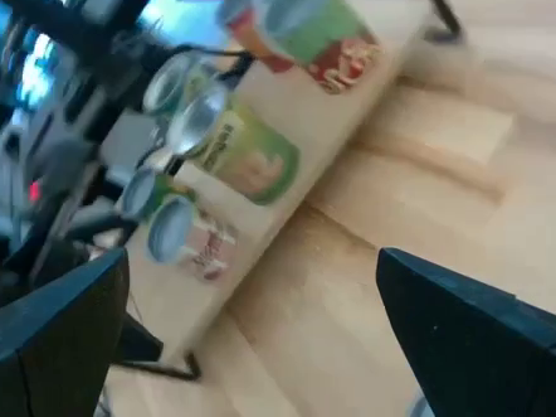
Move the end effector until it points at the green can near [186, 74] — how far in each direction, sideways and vertical? Answer in cm. Leave out the unit. Count right and down as positive.
Answer:
[-4.3, -2.5]
What's the camera depth reading for the green-labelled can near [152, 185]? Answer in cm. Leave out the unit.
Answer:
42.5
Is the green-labelled can near [152, 185] on the left or right of the gripper as seen in the photo?
Answer:
left
What's the camera depth reading for the green can near [186, 74]? Answer in cm. Leave out the unit.
Answer:
38.5
